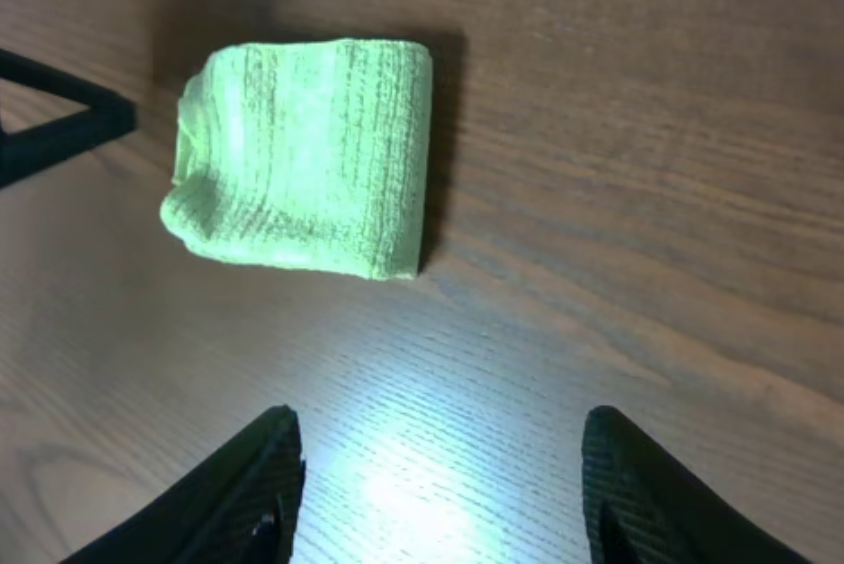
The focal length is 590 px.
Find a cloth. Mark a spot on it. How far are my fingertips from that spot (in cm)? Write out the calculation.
Where the fingertips would meet: pixel (434, 451), depth ≈ 9.5 cm
Cloth: pixel (303, 114), depth ≈ 29.6 cm
Forward = object depth - fingertip depth = 29.6 - 9.5 = 20.1 cm
Right of the fingertips ≈ -6.7 cm
Down from the fingertips ≈ -9.7 cm
Straight-line distance = √(forward² + right² + down²) = √(20.1² + (-6.7)² + (-9.7)²) = 23.3 cm
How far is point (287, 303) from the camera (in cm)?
33.3
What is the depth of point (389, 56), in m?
0.277
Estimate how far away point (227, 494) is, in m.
0.068
